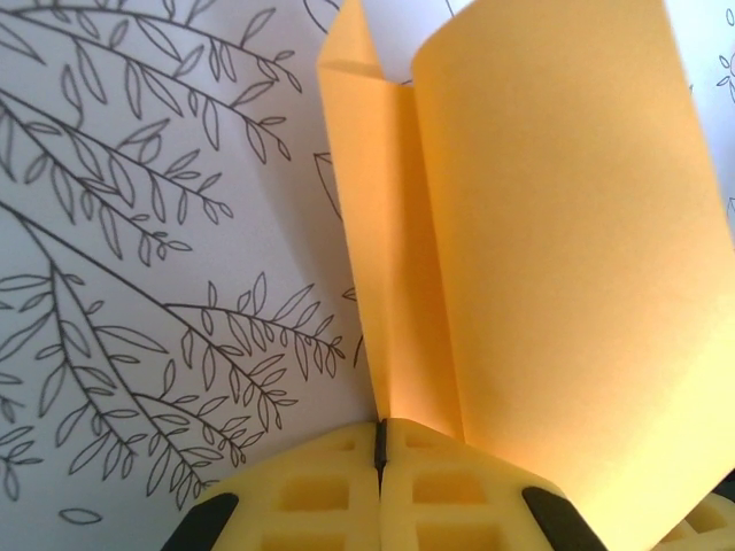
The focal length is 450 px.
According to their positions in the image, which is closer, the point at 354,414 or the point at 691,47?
the point at 354,414

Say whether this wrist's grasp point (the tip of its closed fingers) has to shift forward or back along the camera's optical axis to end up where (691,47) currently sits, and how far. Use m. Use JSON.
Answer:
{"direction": "forward", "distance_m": 0.026}

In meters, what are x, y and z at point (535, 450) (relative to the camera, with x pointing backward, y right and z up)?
(-0.083, 0.031, -0.033)

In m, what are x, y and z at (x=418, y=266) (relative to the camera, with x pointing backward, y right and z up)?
(-0.085, 0.009, 0.002)

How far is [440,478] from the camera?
0.071m

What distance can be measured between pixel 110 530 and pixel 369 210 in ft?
0.218

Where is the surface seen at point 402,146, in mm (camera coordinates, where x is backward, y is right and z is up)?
(-78, 5, 23)

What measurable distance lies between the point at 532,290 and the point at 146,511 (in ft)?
0.240

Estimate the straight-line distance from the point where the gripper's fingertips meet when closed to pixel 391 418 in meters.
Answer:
0.008

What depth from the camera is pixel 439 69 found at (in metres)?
0.071

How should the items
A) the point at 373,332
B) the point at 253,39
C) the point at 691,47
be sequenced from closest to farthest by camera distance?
the point at 253,39
the point at 373,332
the point at 691,47

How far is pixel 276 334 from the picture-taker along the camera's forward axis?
0.077 meters

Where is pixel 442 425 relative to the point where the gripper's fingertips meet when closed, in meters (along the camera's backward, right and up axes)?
(-0.002, 0.013, 0.002)

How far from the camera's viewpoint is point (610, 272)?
2.80 inches

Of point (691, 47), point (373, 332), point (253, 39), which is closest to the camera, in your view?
point (253, 39)

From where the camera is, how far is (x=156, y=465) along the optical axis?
7.1 cm

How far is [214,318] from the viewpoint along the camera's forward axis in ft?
0.231

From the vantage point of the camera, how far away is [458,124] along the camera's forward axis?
0.237 ft

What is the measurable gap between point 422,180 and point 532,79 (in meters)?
0.024

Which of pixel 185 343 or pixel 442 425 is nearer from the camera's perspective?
pixel 185 343

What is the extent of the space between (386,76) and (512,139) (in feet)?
0.078

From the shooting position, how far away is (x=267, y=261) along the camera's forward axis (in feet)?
0.238

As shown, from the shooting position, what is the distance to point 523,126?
0.070 meters

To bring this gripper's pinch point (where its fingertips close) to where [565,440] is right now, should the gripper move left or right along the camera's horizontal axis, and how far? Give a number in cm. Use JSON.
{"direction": "right", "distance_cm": 3.4}

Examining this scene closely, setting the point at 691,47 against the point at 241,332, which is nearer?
the point at 241,332

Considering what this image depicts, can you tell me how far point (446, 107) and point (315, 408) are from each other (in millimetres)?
58
